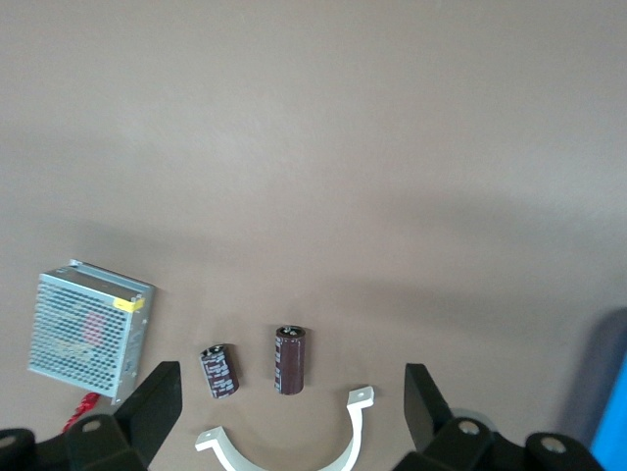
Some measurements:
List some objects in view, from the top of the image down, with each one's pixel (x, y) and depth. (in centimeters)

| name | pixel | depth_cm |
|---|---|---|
| silver metal power supply | [90, 323] | 37.6 |
| dark brown cylindrical capacitor | [290, 340] | 36.8 |
| dark brown cylindrical capacitor | [217, 367] | 38.2 |
| white curved plastic bracket | [346, 457] | 39.2 |

